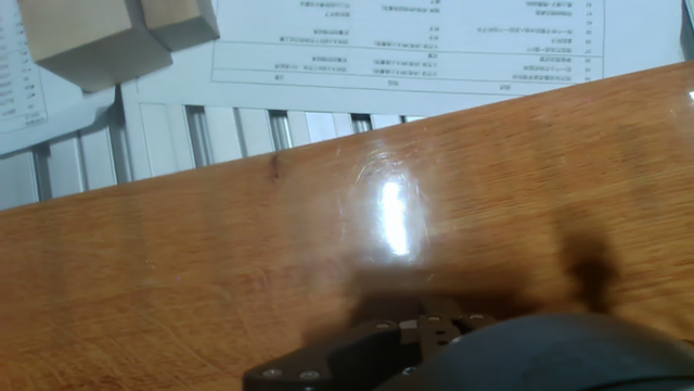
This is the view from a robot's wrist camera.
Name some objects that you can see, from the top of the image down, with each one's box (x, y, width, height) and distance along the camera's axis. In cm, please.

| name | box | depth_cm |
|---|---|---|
| wooden block | [20, 0, 152, 91] | 23.8 |
| white printed paper | [124, 0, 557, 116] | 27.3 |
| white printed paper | [0, 0, 115, 154] | 27.8 |

